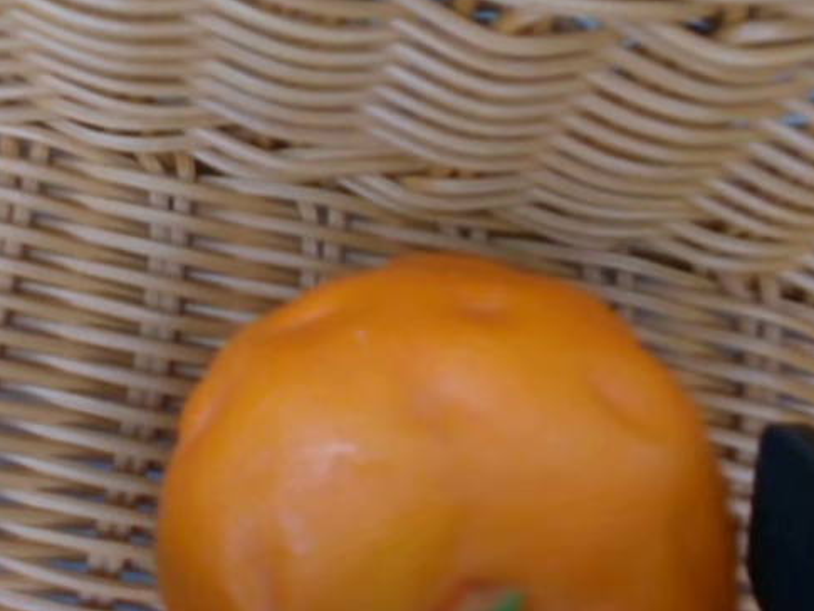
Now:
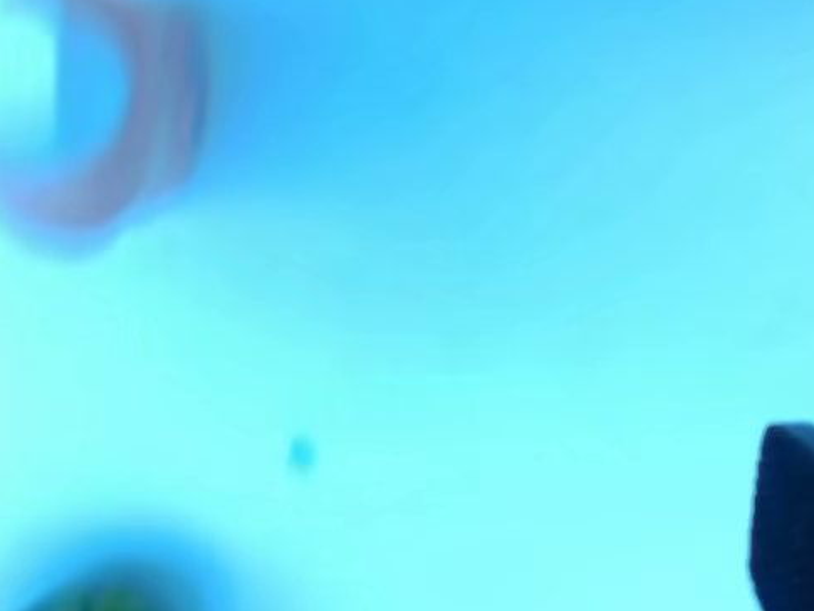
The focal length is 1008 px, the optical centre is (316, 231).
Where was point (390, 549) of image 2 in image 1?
out of view
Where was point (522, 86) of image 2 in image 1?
out of view
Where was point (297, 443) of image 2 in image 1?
out of view
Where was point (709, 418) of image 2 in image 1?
out of view
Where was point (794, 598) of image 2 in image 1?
on the gripper
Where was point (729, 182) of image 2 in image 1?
out of view
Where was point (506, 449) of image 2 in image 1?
out of view
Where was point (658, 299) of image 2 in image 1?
out of view
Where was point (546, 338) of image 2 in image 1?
out of view
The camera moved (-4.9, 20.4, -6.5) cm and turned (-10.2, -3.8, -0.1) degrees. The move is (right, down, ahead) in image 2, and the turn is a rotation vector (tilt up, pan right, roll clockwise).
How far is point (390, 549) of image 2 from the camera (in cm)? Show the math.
Same point in image 1: out of view, so can't triangulate
Estimated depth ≈ 27.2 cm
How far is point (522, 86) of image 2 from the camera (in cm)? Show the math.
Same point in image 1: out of view, so can't triangulate
Estimated depth ≈ 26.4 cm
